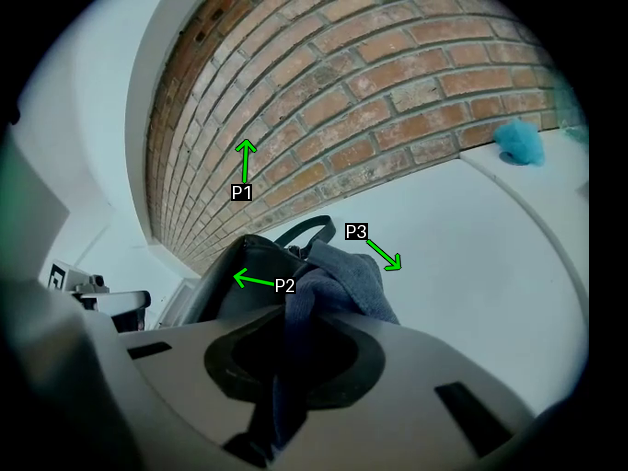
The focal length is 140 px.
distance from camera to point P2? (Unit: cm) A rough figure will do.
approximately 14 centimeters
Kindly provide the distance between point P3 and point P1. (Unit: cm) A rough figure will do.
approximately 45 centimeters
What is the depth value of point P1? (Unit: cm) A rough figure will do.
approximately 33 centimeters
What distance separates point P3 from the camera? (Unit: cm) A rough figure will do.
approximately 16 centimeters
